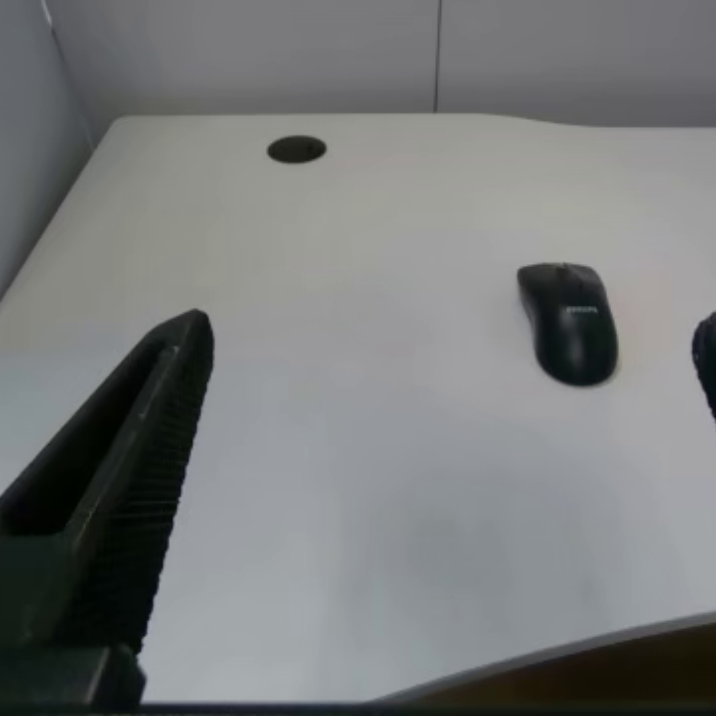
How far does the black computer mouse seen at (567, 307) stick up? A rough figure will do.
3 centimetres.
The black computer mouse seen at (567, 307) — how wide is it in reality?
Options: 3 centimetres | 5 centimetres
5 centimetres
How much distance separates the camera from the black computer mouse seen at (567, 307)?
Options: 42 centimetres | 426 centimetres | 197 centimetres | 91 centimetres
42 centimetres
